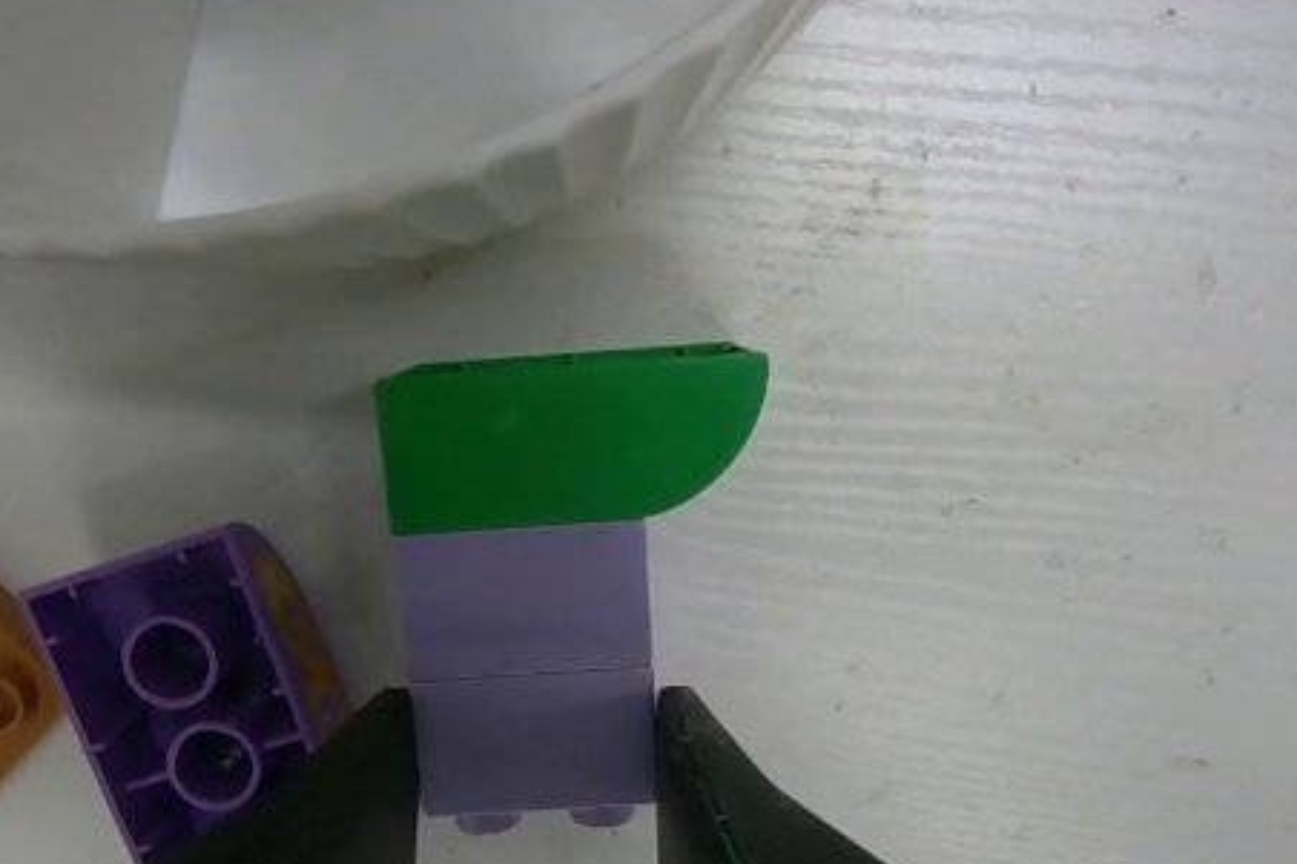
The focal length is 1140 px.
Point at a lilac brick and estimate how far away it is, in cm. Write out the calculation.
Location: (520, 744)
Edge pixels: (532, 674), (542, 812)
Span in the image = sqrt((542 - 532)^2 + (812 - 674)^2) = 138 px
Physical span ≈ 1.8 cm
Depth = focal length * physical span / span in the image = 1140 * 1.8 / 138 = 14.9 cm
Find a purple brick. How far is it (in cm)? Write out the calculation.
Location: (187, 658)
Edge pixels: (79, 729), (313, 628)
Span in the image = sqrt((313 - 79)^2 + (729 - 628)^2) = 255 px
Physical span ≈ 3.4 cm
Depth = focal length * physical span / span in the image = 1140 * 3.4 / 255 = 15.2 cm
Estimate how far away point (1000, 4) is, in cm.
15.5
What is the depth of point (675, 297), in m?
0.164
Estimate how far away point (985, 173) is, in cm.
16.0
